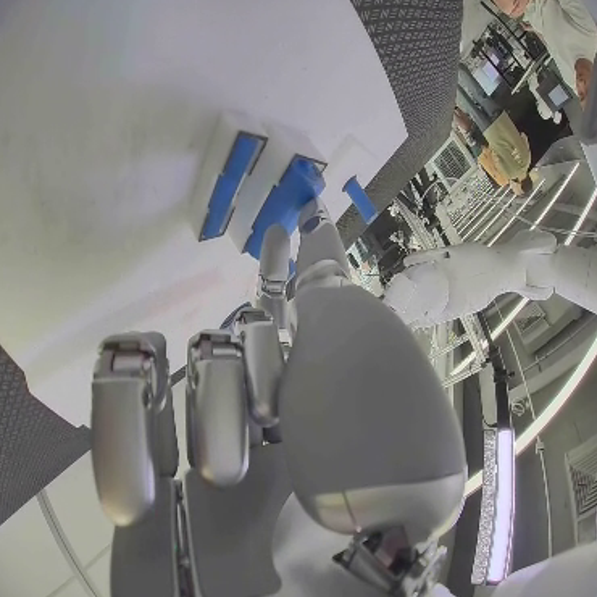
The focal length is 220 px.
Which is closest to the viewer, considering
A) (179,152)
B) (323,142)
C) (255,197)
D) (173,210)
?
(179,152)

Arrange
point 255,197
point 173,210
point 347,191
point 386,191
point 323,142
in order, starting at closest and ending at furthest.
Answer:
1. point 173,210
2. point 255,197
3. point 323,142
4. point 347,191
5. point 386,191

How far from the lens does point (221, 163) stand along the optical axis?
3.36 inches

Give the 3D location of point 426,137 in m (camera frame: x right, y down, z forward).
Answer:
(0.234, -0.238, 0.320)

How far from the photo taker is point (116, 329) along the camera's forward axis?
121 mm

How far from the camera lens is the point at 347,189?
219 millimetres

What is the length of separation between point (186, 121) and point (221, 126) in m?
0.015

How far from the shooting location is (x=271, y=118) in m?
0.096

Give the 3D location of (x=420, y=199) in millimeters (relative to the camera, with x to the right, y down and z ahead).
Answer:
(444, -294, 696)

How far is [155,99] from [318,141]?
0.363 ft

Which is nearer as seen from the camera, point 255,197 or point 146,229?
point 146,229

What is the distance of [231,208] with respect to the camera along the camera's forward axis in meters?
0.112

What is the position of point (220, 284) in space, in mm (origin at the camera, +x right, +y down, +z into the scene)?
(-77, -11, 206)

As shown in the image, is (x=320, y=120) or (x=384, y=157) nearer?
(x=320, y=120)

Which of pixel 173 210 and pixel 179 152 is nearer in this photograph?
pixel 179 152

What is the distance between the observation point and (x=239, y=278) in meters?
0.231

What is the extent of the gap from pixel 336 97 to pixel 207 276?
145 mm

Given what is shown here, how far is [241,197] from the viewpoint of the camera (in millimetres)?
110

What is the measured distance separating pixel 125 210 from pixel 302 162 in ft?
0.289

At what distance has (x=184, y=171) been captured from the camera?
84 millimetres

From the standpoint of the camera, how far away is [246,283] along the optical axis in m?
0.257
